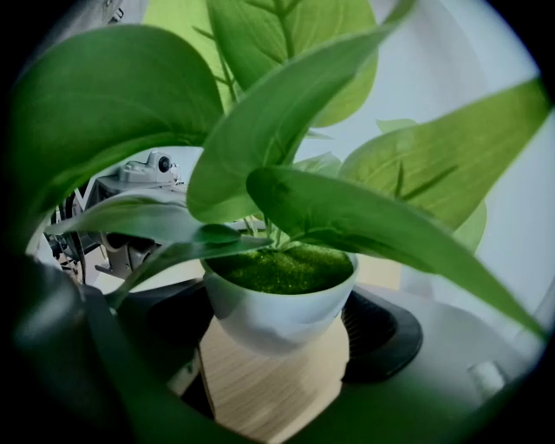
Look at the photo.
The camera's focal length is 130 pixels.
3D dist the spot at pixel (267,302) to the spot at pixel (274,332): 1.2 inches
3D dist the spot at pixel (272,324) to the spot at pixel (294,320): 0.5 inches
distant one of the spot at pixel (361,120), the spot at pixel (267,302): the spot at pixel (361,120)
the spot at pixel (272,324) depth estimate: 2.4 inches
